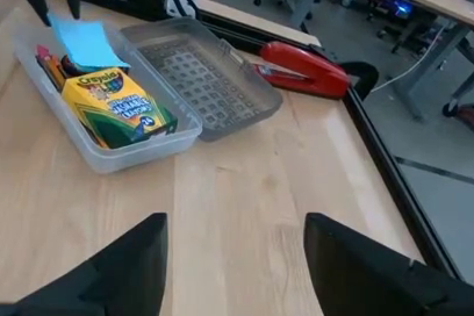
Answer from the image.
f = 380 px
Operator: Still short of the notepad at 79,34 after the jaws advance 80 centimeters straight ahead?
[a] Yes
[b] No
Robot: [b] No
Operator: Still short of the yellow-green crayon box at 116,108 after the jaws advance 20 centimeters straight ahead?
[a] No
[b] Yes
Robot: [b] Yes
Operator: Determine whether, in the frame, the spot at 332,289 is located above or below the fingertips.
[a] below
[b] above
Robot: [a] below
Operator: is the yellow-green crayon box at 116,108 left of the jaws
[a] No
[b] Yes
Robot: [b] Yes
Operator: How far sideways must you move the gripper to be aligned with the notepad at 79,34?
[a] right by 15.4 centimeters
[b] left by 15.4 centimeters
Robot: [b] left by 15.4 centimeters
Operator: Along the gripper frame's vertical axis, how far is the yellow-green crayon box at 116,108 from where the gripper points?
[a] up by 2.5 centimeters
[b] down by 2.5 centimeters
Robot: [b] down by 2.5 centimeters
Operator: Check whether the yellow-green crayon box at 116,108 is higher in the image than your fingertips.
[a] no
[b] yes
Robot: [b] yes
